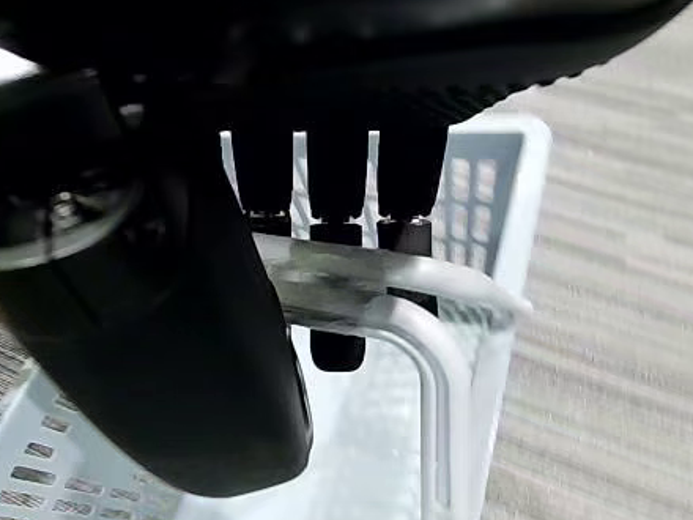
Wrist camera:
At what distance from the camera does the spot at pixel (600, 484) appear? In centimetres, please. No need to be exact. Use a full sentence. Along the camera's viewing axis, the spot at pixel (600, 484) is 60 cm out.
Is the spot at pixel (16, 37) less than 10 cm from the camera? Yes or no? Yes.
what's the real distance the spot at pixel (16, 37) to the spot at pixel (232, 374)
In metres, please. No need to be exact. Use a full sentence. The 3D distance between the spot at pixel (16, 37) and the spot at pixel (232, 374) comes to 0.05 m.
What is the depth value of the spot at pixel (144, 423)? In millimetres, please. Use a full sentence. The distance between the lens and the spot at pixel (144, 423) is 75 mm.
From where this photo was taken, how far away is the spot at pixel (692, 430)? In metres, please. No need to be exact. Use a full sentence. The range from the camera to the spot at pixel (692, 430) is 0.66 m.
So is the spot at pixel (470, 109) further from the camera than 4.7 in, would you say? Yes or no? No.
